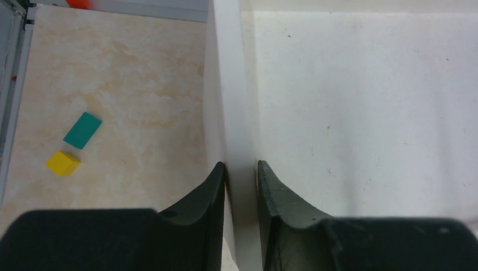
(1) left or right: which way must the green brick at <85, 127> shift to be centred horizontally in the frame?
Solution: right
(2) If the gripper fingers can only open to 6 cm, is the green brick at <85, 127> too wide to fit between them?
Solution: Nope
(3) Tell me the move, in the camera's own directions (left/right, up/down, forward/back), that brings the yellow brick at <62, 163> to where the green brick at <85, 127> is. I need it in cm. Count right and down and forward as positive.
Solution: 1.5, -5.0, 2.6
(4) Quick check: is the yellow brick at <62, 163> less than 2 cm wide?
Solution: Nope
